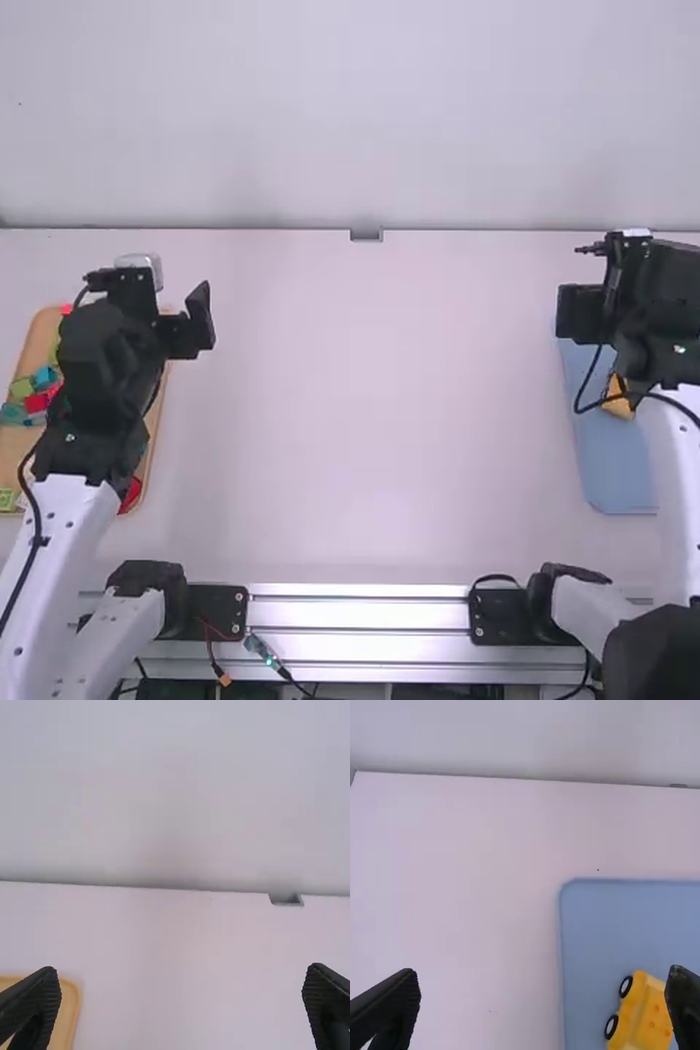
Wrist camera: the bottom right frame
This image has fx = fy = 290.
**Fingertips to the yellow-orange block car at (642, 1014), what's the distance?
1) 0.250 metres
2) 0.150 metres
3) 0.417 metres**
1

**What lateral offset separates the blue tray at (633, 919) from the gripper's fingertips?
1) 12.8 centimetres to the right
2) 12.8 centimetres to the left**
1

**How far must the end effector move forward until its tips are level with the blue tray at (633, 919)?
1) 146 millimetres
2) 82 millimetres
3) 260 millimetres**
3

